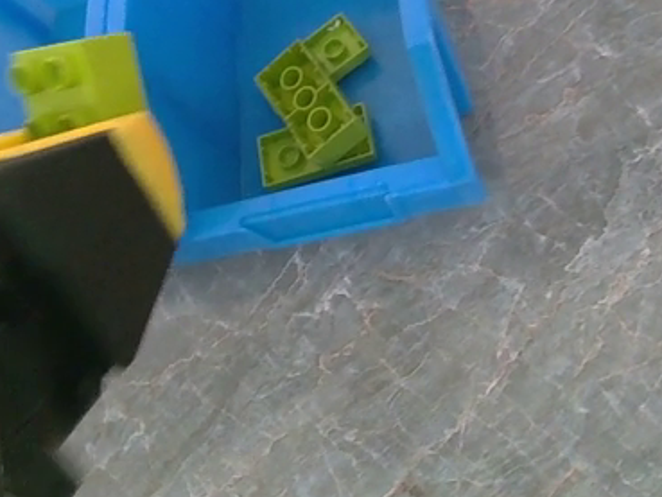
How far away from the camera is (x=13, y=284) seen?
0.15 meters

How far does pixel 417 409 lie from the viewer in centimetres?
33.6

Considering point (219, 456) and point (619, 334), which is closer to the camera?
point (619, 334)

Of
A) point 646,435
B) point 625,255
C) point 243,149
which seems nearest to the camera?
point 646,435

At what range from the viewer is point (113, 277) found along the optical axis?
0.17 m

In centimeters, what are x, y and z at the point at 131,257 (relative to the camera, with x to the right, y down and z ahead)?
(-4.8, 0.2, 17.2)

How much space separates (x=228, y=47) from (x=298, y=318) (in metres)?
0.17

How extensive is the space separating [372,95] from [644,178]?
149 mm

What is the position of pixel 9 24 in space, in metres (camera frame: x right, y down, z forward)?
(-0.218, -0.152, 0.467)

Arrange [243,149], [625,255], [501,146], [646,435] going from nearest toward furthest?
[646,435] < [625,255] < [501,146] < [243,149]

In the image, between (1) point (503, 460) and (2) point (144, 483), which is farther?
(2) point (144, 483)

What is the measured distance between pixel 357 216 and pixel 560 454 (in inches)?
5.44

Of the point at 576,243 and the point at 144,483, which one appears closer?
the point at 576,243

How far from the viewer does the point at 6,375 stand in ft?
0.47

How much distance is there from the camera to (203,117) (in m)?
0.38

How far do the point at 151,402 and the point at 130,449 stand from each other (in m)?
0.03

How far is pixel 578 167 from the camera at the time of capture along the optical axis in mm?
338

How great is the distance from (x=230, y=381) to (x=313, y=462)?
0.204 ft

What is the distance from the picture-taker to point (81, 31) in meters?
0.49

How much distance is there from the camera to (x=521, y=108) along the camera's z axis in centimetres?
35.7

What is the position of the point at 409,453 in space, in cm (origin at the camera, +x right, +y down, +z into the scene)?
(3.7, 9.4, 33.2)

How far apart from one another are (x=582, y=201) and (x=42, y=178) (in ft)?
0.85

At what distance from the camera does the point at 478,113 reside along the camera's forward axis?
365 millimetres
